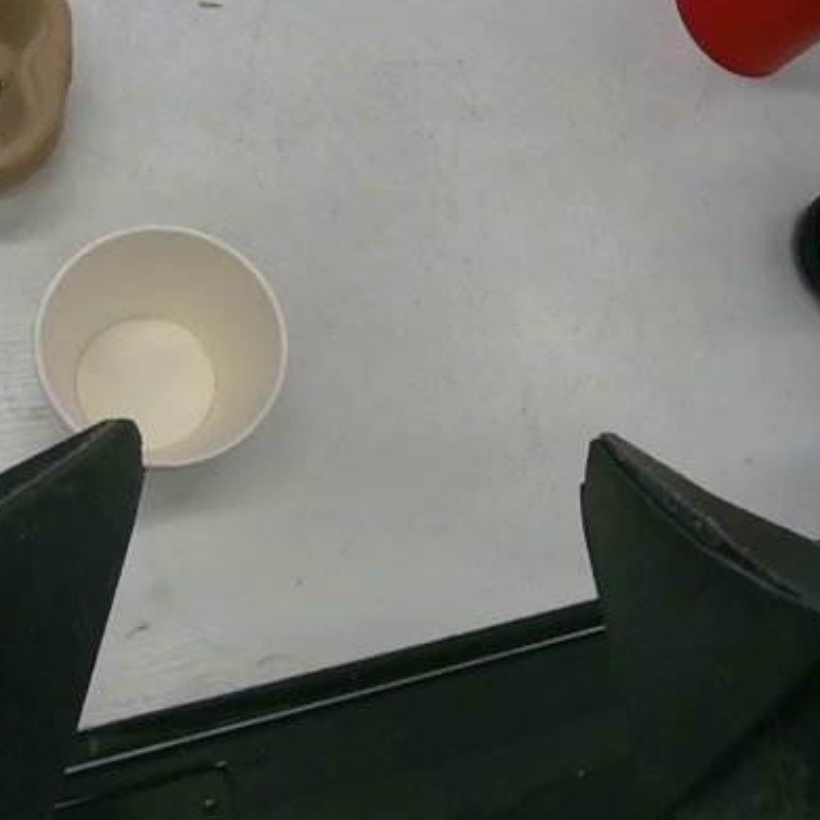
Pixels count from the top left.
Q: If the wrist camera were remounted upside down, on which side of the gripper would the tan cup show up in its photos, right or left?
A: right
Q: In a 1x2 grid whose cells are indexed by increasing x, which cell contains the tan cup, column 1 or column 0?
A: column 0
